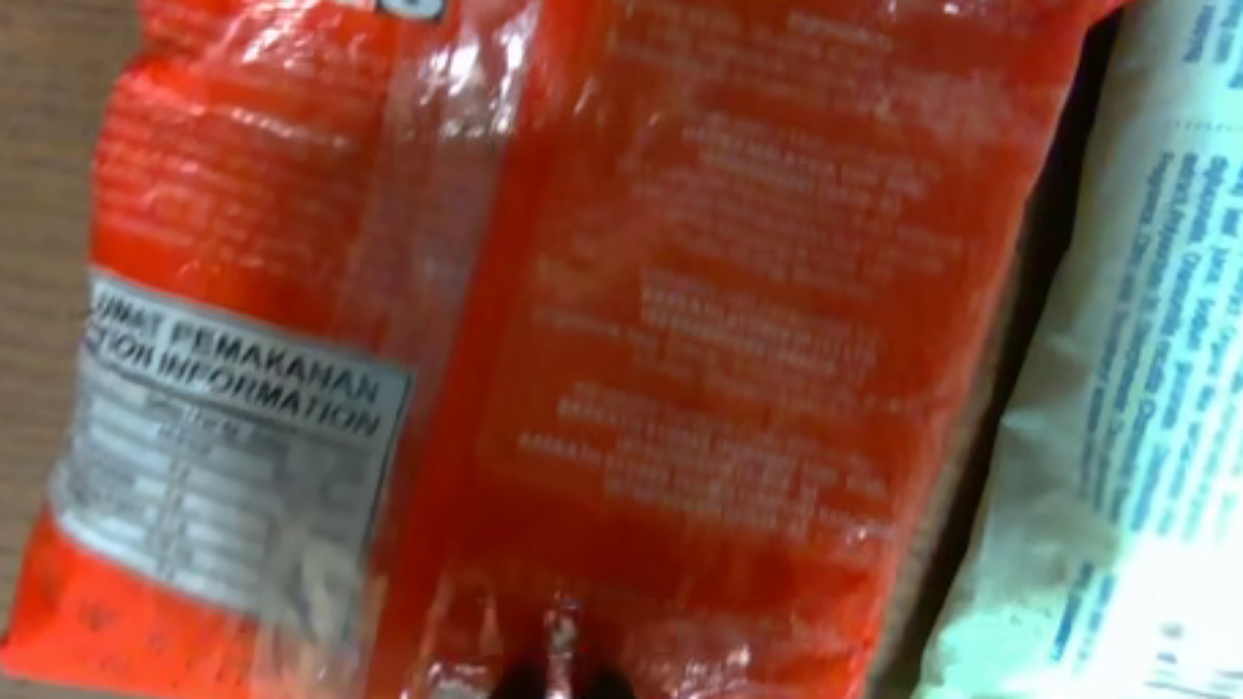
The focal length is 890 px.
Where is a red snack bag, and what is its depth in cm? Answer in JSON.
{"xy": [695, 113], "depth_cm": 9.1}
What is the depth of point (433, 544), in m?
0.097
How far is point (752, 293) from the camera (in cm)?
9.4
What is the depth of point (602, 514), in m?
0.096
